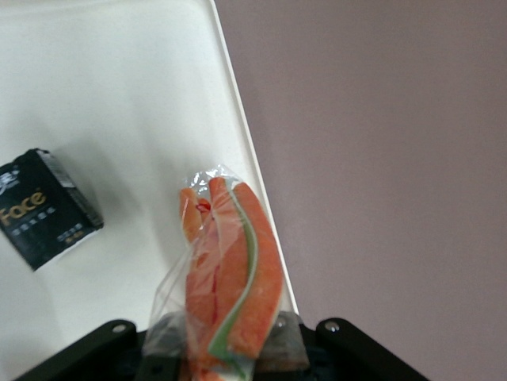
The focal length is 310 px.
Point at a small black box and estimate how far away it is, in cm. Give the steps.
Position in the image: (48, 208)
Edges: (11, 162), (69, 248)
Size in pixels = sqrt((69 - 11)**2 + (248 - 162)**2) = 104 px
Real size ~ 7.2 cm
Distance from the camera = focal length * real size / size in pixels = 310 * 7.2 / 104 = 21.5 cm
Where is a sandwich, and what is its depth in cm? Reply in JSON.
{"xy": [230, 278], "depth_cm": 10.8}
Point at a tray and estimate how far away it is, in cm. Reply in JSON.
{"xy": [119, 103], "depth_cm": 25.6}
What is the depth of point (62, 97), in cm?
24.7
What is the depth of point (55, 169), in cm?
22.8
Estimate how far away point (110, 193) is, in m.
0.254
